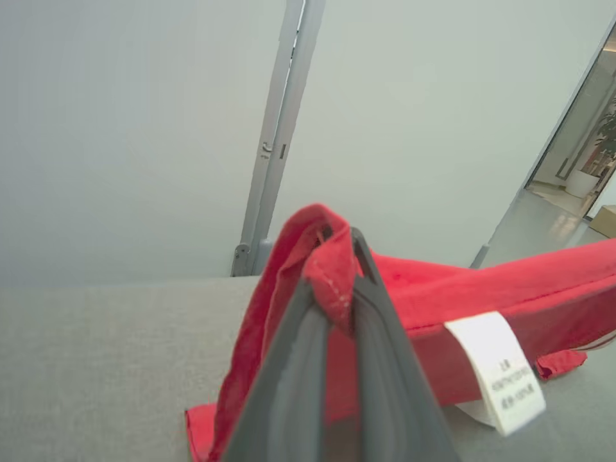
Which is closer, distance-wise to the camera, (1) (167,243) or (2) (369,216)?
(1) (167,243)

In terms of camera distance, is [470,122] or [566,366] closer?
[566,366]

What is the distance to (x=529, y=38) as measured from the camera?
0.816 meters

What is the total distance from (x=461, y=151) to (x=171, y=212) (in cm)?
84.5

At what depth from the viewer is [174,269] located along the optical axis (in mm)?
766

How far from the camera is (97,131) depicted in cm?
56.2

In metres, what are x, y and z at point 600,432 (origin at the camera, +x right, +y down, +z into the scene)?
(0.424, 0.295, 0.411)

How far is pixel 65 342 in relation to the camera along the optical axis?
0.328 metres

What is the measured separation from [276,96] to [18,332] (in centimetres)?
55.2

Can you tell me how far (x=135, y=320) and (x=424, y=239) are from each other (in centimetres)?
94.9

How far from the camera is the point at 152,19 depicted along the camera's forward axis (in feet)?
1.666

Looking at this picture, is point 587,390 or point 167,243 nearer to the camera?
point 587,390

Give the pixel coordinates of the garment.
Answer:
(498,282)

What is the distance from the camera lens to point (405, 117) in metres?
0.798

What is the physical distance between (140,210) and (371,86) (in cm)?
58.4

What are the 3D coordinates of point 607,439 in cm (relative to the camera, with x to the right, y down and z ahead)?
(42.7, 30.1, 40.1)

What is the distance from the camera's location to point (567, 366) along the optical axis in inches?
18.57

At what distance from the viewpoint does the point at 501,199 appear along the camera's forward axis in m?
1.151
